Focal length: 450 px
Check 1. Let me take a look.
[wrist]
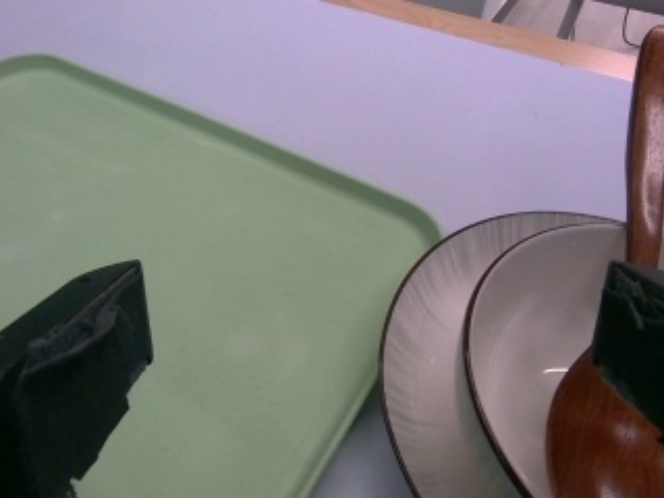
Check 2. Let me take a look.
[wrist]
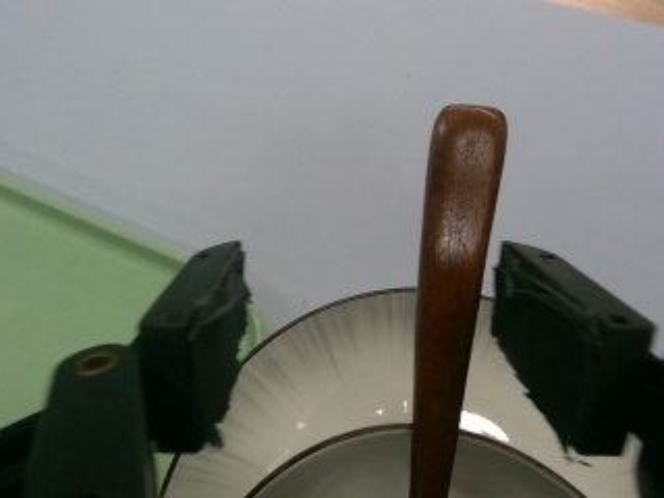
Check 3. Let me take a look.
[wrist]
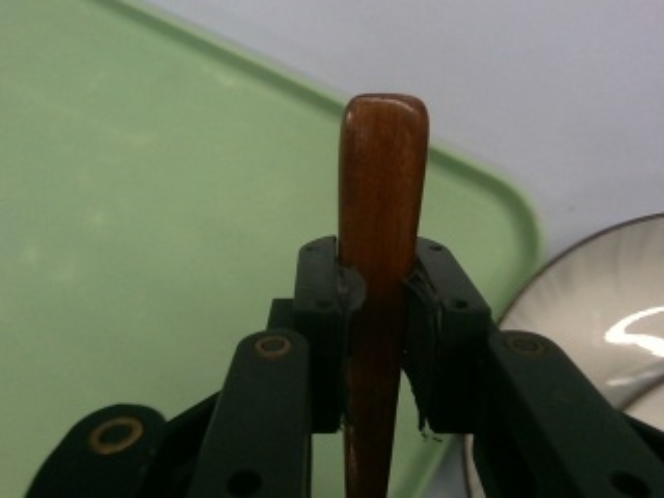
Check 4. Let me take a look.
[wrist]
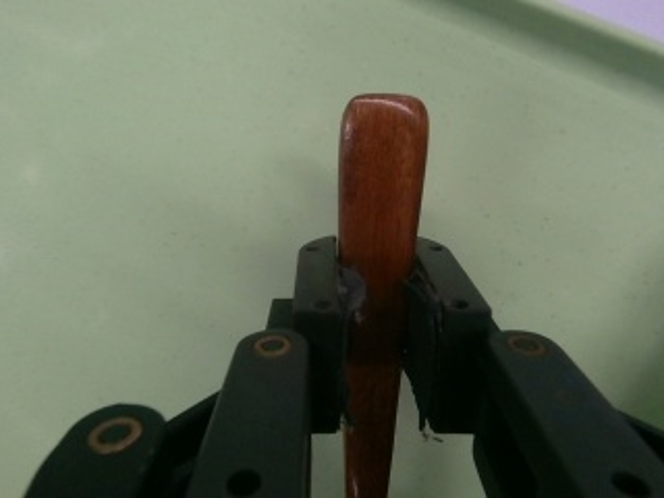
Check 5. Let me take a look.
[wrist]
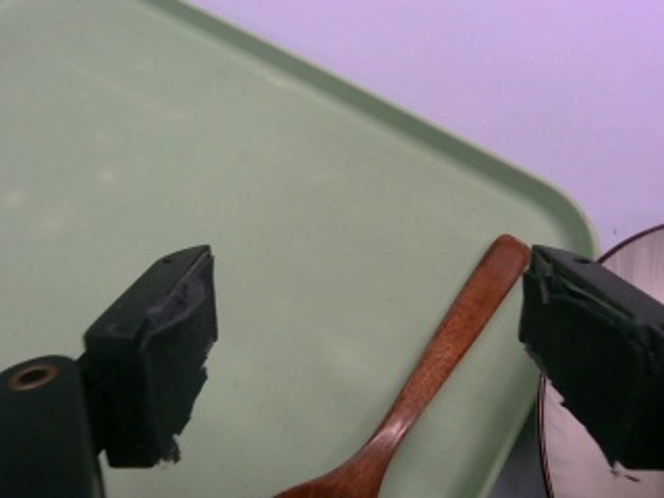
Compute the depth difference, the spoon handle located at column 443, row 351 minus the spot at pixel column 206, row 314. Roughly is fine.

Just about 3 inches.

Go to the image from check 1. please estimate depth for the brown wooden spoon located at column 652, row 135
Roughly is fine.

Estimated at 6 inches.

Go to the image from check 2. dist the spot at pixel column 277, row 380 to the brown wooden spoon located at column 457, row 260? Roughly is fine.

About 4 inches apart.

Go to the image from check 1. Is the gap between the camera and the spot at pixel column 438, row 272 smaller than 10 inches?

Yep.

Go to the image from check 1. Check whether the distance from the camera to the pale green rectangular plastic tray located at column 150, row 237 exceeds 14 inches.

Nope.

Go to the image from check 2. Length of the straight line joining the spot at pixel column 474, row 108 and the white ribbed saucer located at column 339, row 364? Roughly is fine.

Looks like 5 inches.

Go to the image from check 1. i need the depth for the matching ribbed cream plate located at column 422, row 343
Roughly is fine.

Somewhere near 8 inches.

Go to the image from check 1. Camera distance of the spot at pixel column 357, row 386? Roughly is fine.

Depth: 8 inches.

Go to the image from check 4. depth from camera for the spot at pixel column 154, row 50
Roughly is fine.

Roughly 6 inches from the viewpoint.

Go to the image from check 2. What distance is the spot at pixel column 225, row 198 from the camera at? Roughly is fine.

Maybe 9 inches.

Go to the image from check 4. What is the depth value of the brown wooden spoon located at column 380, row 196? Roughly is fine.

3 inches or so.

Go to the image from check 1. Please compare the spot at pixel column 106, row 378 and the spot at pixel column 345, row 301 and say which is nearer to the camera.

The closer one is the spot at pixel column 106, row 378.

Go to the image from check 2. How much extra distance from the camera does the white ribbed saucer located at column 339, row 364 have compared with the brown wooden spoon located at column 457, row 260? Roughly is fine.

About 3 inches further away.

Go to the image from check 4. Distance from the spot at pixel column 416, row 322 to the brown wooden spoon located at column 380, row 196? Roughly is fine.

Around 1 inch.

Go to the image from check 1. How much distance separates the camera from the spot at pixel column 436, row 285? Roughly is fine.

Looks like 8 inches.

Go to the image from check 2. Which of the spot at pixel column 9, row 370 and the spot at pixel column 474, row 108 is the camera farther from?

It's the spot at pixel column 9, row 370.

